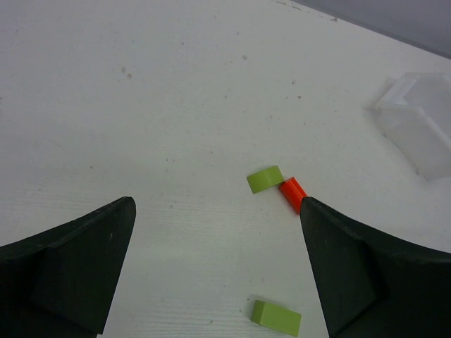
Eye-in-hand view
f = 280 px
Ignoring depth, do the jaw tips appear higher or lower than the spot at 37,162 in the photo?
lower
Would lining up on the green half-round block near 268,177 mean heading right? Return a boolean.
true
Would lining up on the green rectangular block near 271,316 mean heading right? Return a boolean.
true
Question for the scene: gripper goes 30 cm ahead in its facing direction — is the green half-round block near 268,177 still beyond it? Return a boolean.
false
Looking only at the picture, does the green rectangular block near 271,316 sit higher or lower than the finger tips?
lower
